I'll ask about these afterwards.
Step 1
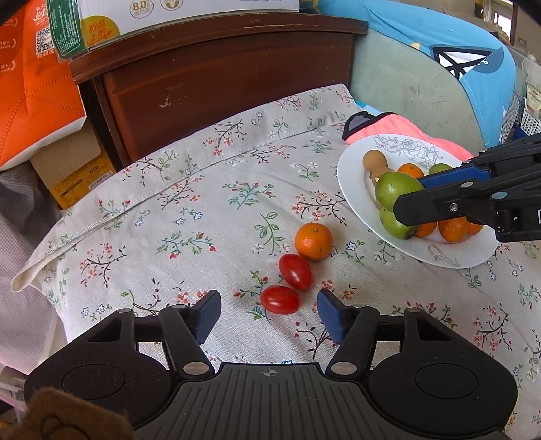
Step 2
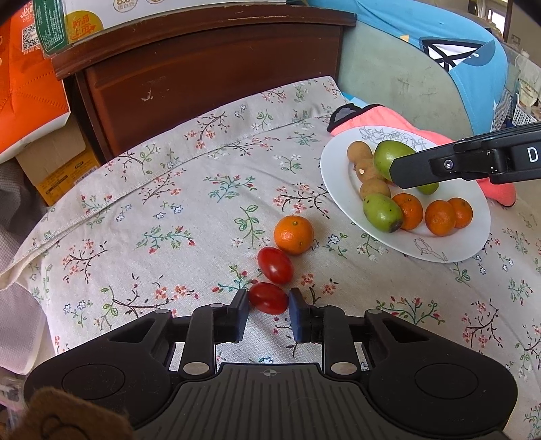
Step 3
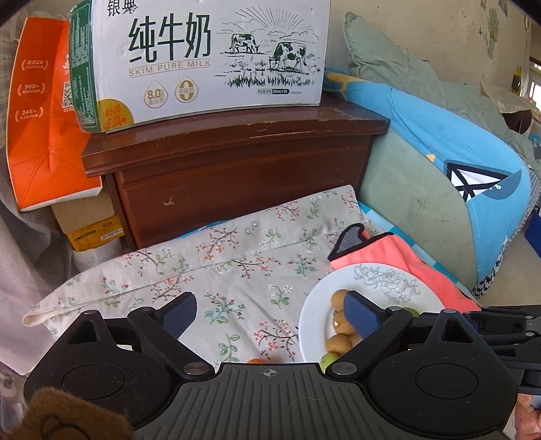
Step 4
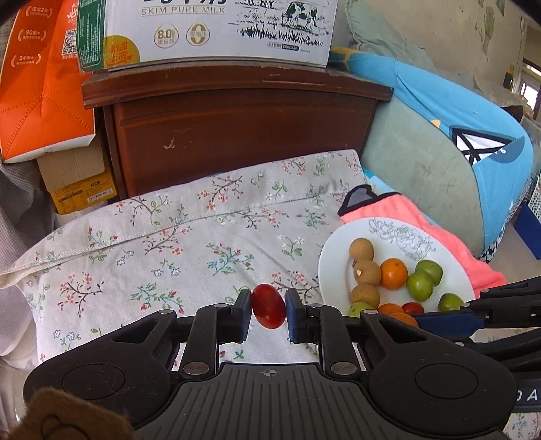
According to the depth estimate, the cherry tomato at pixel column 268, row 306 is 14 cm from the camera.
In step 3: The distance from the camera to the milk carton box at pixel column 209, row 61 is 27 cm.
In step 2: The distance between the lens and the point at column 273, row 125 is 33 cm.
